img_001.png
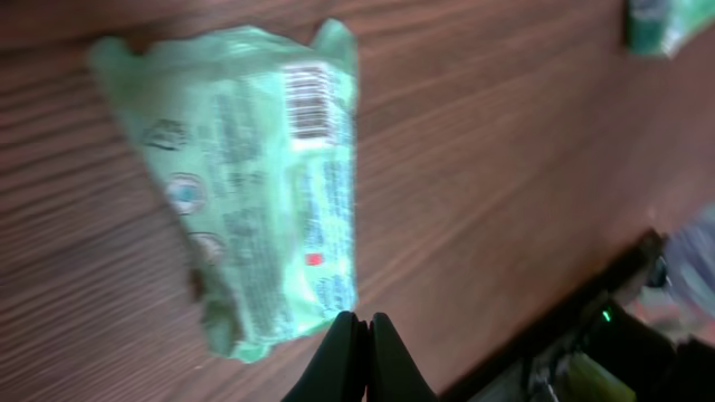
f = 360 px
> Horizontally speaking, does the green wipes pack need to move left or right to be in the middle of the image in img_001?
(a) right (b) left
(a)
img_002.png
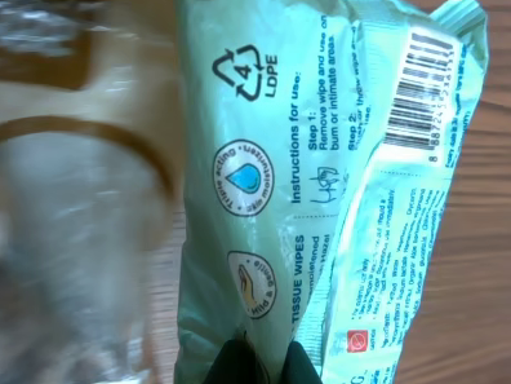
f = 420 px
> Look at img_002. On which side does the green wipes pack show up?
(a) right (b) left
(a)
